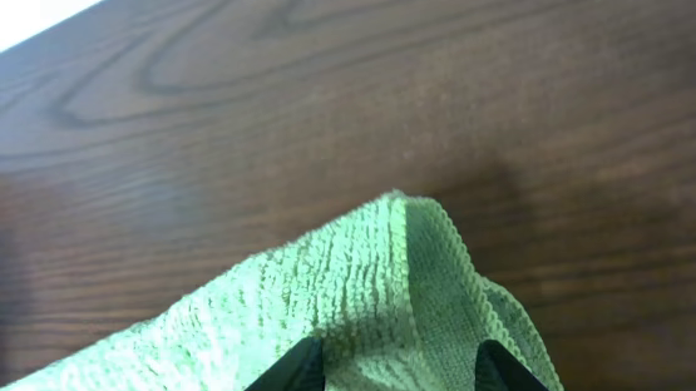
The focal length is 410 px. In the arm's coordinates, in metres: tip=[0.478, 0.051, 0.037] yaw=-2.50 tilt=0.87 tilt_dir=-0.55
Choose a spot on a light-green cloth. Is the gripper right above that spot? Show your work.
Light-green cloth: at (374, 286)
Spot straight below the gripper: (403, 372)
Error right in the image ≈ -0.004 m
Error up in the image ≈ 0.019 m
Image right, in the arm's axes = (cos(yaw), sin(yaw)) = (cos(-2.50), sin(-2.50)) = (-0.801, -0.598)
Image up, in the arm's axes = (-sin(yaw), cos(yaw)) = (0.598, -0.801)
Move = error right × image right + error up × image up = -0.004 × (-0.801, -0.598) + 0.019 × (0.598, -0.801) = (0.015, -0.013) m
New position = tip + move = (0.478, 0.051) + (0.015, -0.013) = (0.493, 0.038) m
Distance to move = √(0.015² + (-0.013)²) = 0.01985 m
Lined up (within 0.02 m)? 0.01985 < 0.02, so yes
